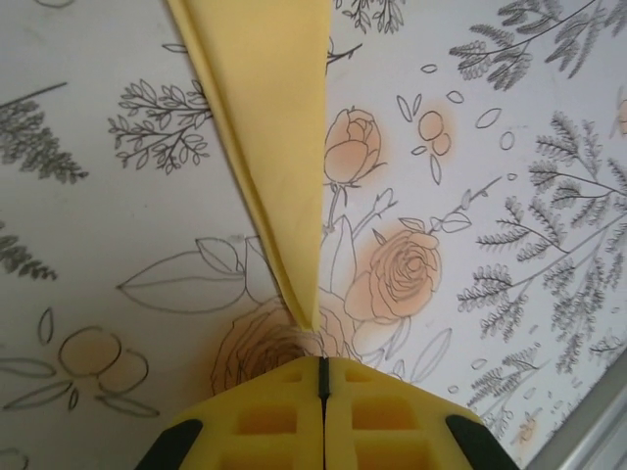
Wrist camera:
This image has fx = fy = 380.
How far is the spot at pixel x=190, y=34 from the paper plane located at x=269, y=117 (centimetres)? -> That's roughly 2.2 cm.
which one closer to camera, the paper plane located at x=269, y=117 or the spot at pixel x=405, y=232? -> The paper plane located at x=269, y=117 sits closer.
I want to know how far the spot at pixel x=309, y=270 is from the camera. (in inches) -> Maybe 3.6 in.
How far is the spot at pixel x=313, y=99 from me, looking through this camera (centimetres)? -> Roughly 8.6 cm from the viewpoint.
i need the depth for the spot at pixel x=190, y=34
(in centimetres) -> Somewhere near 7.4 cm.
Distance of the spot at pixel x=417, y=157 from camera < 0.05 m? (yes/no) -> no
